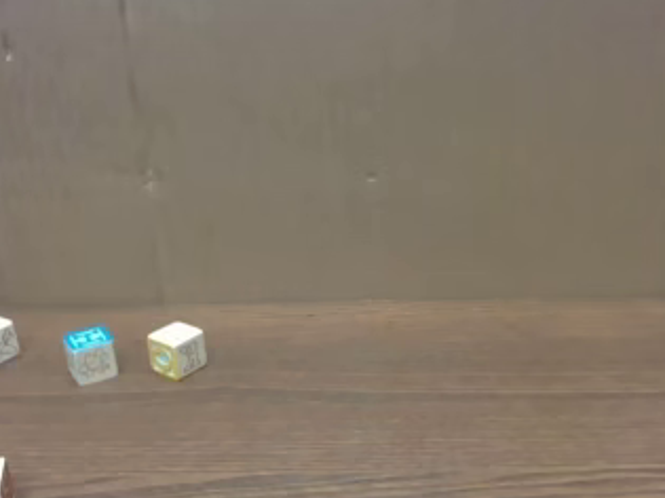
Q1. The pale wooden cube seen at (178, 357): how wide? Report lengths in millimetres.
A1. approx. 40 millimeters

